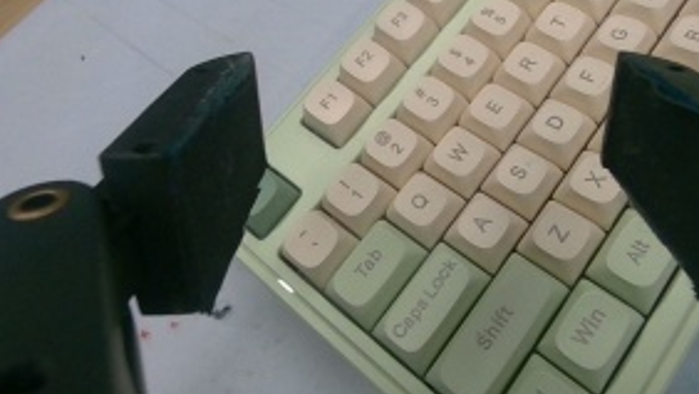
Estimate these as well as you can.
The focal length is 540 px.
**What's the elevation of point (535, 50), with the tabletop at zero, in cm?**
3.1

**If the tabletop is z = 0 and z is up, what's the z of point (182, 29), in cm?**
0.0

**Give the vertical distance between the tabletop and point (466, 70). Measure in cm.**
3.4

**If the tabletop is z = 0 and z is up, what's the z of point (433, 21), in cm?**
3.2

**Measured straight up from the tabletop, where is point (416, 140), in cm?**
3.4

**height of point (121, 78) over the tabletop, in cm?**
0.0

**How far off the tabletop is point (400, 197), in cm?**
3.2

